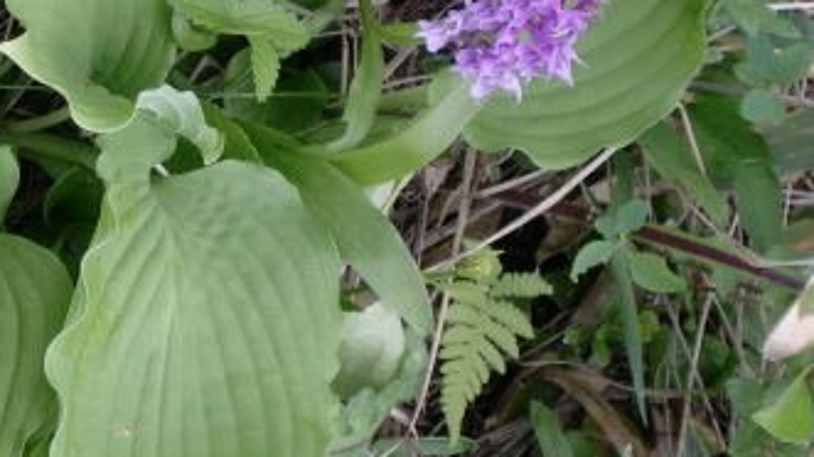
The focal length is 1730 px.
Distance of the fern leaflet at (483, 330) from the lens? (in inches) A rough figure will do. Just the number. 20
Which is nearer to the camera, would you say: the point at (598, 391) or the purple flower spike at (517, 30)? purple flower spike at (517, 30)
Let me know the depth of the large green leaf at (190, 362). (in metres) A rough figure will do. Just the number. 0.45
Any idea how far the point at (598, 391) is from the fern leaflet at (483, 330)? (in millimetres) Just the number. 71
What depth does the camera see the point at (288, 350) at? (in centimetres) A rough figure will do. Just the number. 45
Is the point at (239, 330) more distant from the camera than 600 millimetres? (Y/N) N
